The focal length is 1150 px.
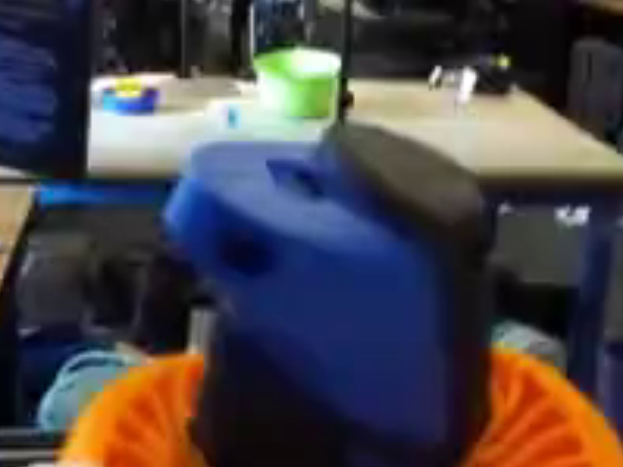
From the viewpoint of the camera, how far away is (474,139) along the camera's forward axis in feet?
7.702

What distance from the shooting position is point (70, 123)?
138.7cm

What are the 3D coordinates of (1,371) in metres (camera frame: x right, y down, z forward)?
(-0.423, 0.189, 1.559)

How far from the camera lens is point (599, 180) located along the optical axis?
2.155 metres

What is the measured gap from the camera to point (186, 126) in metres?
2.329

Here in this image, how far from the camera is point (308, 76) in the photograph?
2.373m

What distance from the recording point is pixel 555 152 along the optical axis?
90.08 inches

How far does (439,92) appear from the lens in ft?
9.097

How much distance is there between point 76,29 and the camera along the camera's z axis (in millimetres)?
1352

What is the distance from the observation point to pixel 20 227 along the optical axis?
1680 mm
